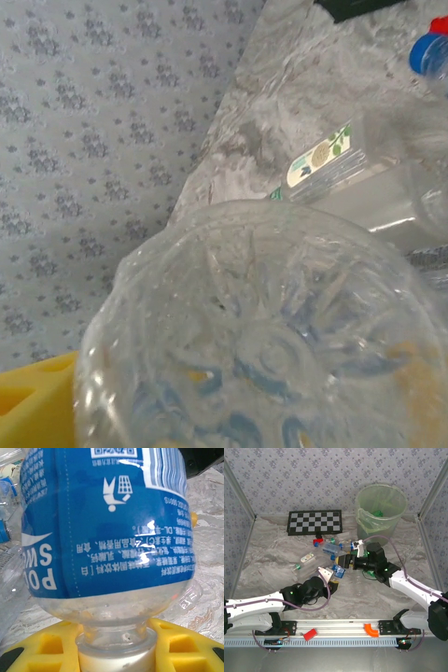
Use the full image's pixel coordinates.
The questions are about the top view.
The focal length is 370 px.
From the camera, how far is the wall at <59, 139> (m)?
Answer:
0.624 meters
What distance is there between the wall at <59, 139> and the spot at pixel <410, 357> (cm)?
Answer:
65.5 centimeters
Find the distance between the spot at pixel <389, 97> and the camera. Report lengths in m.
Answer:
0.347 meters
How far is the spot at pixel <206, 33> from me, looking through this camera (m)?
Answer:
0.688 meters
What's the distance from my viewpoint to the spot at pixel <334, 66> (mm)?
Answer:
434 millimeters
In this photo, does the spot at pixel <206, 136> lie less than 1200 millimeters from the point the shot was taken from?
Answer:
yes
